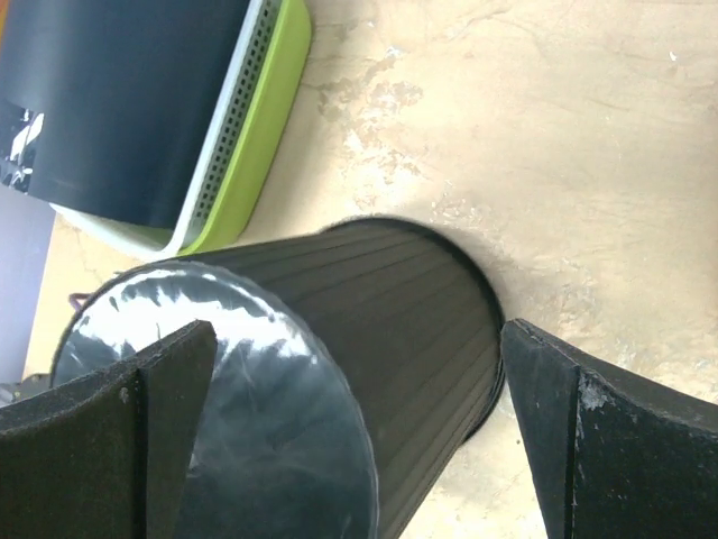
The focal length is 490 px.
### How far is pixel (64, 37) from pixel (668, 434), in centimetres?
Approximately 52.4 centimetres.

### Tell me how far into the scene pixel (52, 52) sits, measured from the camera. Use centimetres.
It's 42.5 centimetres away.

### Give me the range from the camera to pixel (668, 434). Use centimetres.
That's 6.8 centimetres.

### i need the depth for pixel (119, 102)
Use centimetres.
43.2 centimetres from the camera.

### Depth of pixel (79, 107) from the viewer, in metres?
Pixel (79, 107) sits about 0.424 metres away.

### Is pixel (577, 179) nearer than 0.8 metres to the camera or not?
Yes.

